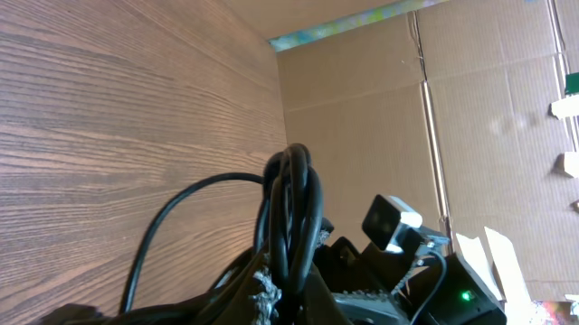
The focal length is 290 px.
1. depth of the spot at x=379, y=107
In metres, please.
Around 0.859 metres.
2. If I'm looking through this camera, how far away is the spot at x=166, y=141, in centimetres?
Around 49.0 centimetres.
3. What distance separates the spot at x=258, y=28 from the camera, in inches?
Around 34.1 inches.
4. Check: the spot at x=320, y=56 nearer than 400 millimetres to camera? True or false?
False.
